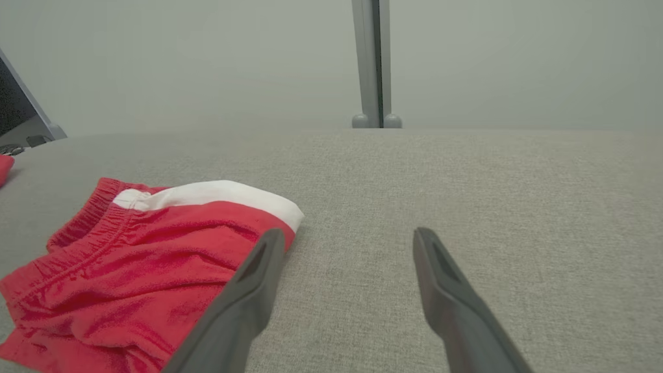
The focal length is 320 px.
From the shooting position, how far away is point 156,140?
0.470 m

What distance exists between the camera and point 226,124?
0.842 meters

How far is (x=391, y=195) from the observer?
274mm

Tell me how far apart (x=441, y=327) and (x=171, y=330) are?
0.142 meters

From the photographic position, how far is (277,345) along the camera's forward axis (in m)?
0.181

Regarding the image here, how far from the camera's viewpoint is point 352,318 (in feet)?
0.611

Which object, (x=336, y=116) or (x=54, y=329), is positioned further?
(x=336, y=116)

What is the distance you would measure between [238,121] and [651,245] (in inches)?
31.72

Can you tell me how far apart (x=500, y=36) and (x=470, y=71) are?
0.247 ft

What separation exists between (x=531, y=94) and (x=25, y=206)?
79.5 cm

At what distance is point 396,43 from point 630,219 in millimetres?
513

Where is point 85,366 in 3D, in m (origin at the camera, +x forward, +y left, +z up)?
(0.161, 0.129, -0.094)

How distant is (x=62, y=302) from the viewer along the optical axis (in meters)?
0.170

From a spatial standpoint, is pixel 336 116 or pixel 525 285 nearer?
pixel 525 285

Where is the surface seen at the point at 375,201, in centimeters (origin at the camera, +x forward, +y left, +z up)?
(27.1, -3.7, -1.3)

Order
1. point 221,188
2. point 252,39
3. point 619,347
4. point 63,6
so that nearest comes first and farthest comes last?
point 619,347 < point 221,188 < point 252,39 < point 63,6

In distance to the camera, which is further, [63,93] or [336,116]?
[63,93]

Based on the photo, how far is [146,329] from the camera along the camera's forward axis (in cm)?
16.1

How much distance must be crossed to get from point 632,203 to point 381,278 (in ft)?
0.691

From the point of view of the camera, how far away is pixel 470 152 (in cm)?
32.7

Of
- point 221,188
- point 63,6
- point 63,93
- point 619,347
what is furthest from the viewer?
point 63,93

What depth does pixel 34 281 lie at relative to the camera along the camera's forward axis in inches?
6.76

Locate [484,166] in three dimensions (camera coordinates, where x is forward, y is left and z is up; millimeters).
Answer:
(300, -145, 19)
